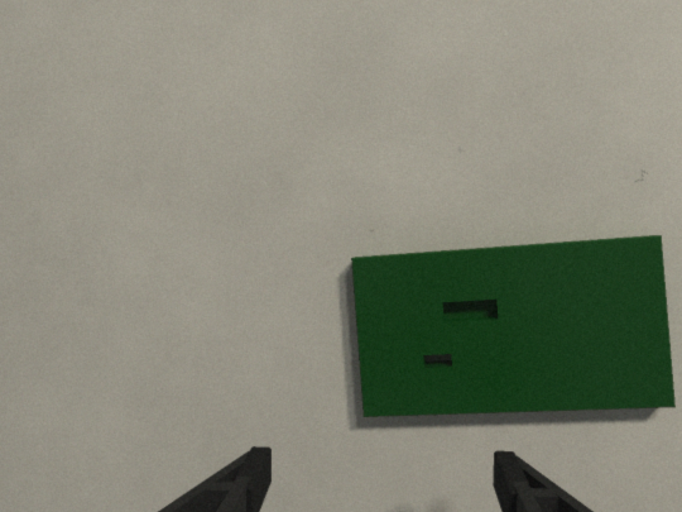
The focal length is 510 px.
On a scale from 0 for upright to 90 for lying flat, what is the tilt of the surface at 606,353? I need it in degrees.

90 deg

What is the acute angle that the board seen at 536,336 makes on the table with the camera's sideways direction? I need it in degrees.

5 deg

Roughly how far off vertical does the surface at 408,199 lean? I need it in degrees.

90 deg

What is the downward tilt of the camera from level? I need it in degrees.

78 deg

